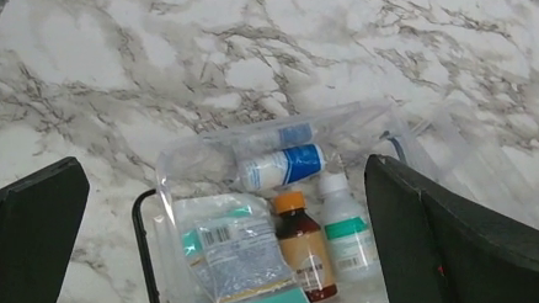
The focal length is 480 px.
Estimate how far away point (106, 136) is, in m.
0.472
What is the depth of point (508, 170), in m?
0.562
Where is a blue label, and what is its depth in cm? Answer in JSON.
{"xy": [305, 161], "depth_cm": 47.2}
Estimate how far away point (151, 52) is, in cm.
51.0
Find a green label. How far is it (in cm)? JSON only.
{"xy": [355, 226], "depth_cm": 45.0}
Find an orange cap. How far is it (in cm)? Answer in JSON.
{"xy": [288, 201], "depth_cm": 45.6}
